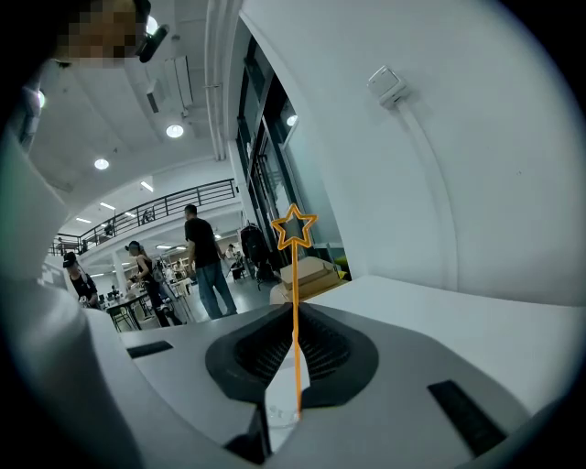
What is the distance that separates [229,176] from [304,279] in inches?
196.11

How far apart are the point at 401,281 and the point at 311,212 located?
1164 mm

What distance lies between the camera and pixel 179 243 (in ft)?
12.845

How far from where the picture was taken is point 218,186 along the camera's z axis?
4.184 metres

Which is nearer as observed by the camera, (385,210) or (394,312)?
(394,312)

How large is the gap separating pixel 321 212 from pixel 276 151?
0.971m

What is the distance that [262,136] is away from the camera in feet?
5.962

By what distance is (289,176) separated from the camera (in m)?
1.540

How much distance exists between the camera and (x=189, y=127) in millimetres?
2958

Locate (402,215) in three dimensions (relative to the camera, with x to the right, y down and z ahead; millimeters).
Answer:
(283, -54, 309)

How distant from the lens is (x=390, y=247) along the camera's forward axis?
14.25 inches

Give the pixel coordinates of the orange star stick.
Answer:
(295, 276)

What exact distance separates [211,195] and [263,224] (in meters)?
2.512

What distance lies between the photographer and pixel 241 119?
9.566 ft

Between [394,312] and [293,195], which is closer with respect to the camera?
[394,312]

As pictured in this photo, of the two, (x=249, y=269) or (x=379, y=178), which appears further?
(x=249, y=269)

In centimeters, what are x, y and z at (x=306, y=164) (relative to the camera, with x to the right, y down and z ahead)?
(10.7, -69.6, 124.2)

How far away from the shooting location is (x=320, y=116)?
17.04 inches
